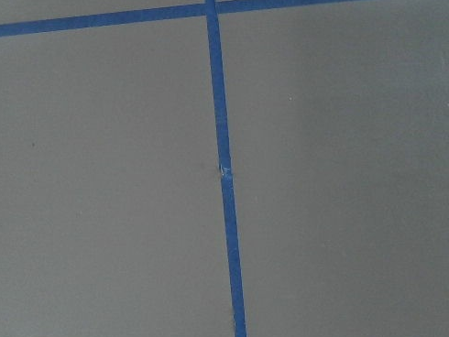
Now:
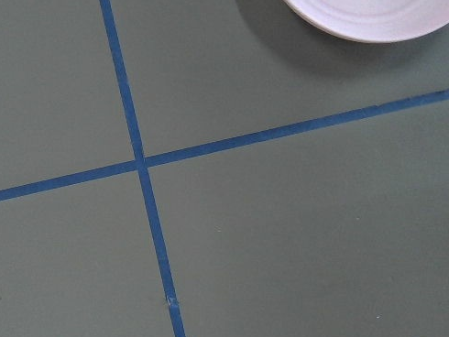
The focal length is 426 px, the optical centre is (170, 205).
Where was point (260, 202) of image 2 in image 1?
[342, 72]
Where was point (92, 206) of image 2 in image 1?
[148, 51]
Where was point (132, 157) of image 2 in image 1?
[201, 0]
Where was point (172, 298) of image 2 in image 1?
[226, 168]
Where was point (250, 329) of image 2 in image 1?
[308, 213]
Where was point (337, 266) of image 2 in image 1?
[416, 156]
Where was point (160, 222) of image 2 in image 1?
[224, 81]
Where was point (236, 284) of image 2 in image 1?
[301, 161]
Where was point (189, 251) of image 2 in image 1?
[252, 117]
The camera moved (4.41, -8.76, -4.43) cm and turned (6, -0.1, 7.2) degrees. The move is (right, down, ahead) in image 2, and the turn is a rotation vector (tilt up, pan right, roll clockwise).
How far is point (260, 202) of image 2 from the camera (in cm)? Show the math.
Match in image 1: (342, 72)
Lens distortion: small
With the camera's turn undone = (342, 72) rotated by (-6, 0.1, -7.2) degrees = (323, 100)
Shift in y = 100 - 202 = -102 px
Pixels from centre = 100 - 205 = -105 px
Depth = (focal length * move down - pixels from centre * move ahead) / shift = (426 * (-8.76) - (-105) * (-4.43)) / (-102) = (-3731.76 - 465.15) / (-102) = -4196.91 / (-102) = 41.1 cm
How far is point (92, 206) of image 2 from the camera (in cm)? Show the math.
Match in image 1: (148, 51)
Lens distortion: small
With the camera's turn undone = (148, 51) rotated by (-6, 0.1, -7.2) degrees = (134, 103)
Shift in y = 103 - 206 = -103 px
Pixels from centre = 103 - 205 = -102 px
Depth = (focal length * move down - pixels from centre * move ahead) / shift = (426 * (-8.76) - (-102) * (-4.43)) / (-103) = (-3731.76 - 451.86) / (-103) = -4183.62 / (-103) = 40.6 cm
